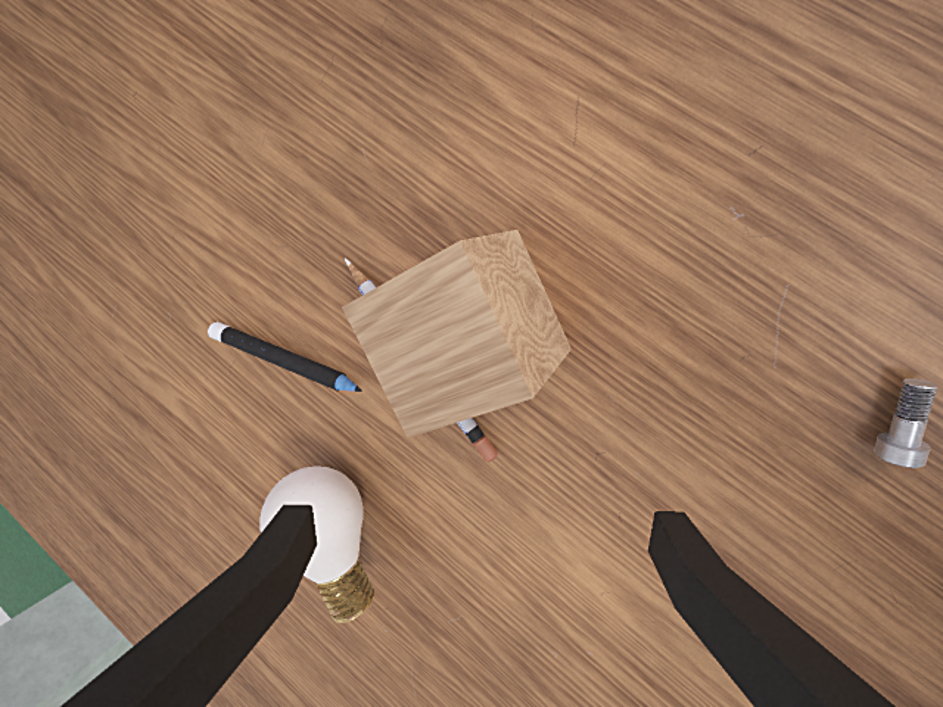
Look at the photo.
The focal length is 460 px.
Is it an upward or downward move in the gripper's image to point at the bulb? The gripper should go down.
If the jaws kept going straight ahead, would they pass within 2 inches of the pen near <282, 358>? no
By how much, and which way, is point <428, 402> off to the side of the gripper? About 0.7 inches to the left.
Compute the left/right, up/down and forward/back components of the move to the block, in the hand frame. It's 0.3 inches to the left, 1.6 inches up and 1.7 inches forward.
